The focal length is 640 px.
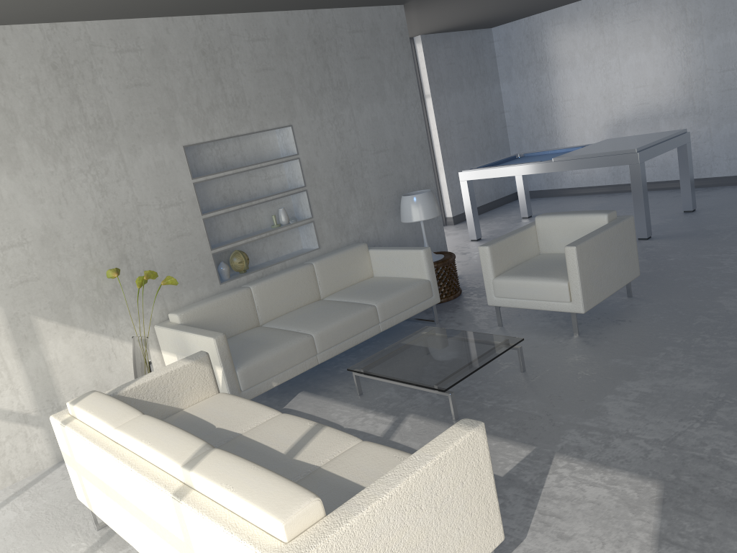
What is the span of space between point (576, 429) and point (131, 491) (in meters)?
1.96

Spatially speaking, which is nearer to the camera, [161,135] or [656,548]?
[656,548]

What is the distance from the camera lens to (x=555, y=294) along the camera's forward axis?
4.08m

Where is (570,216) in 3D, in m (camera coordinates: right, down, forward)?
(1.43, -0.43, 4.52)

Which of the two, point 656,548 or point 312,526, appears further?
point 656,548

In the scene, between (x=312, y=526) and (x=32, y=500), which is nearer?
(x=312, y=526)

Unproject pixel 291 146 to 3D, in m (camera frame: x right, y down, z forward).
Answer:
(-0.60, -1.01, 4.96)

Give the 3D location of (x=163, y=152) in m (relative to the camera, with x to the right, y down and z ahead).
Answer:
(-1.35, -0.82, 4.22)

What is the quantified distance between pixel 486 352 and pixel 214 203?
7.62 ft

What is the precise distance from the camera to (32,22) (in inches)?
143

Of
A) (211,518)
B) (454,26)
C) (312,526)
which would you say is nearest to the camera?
(312,526)

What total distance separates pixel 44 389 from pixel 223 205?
5.79ft

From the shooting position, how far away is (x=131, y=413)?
2550 mm

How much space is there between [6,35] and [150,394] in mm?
2196

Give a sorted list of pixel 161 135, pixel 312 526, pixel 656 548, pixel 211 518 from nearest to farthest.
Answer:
1. pixel 312 526
2. pixel 211 518
3. pixel 656 548
4. pixel 161 135

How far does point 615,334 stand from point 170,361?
285 cm

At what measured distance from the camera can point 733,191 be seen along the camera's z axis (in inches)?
282

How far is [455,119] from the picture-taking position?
341 inches

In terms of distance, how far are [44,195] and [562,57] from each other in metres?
6.99

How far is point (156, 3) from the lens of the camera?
12.4 ft

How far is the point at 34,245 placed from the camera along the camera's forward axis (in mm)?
3709

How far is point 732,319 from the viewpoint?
3842mm

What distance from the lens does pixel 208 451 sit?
6.84 feet
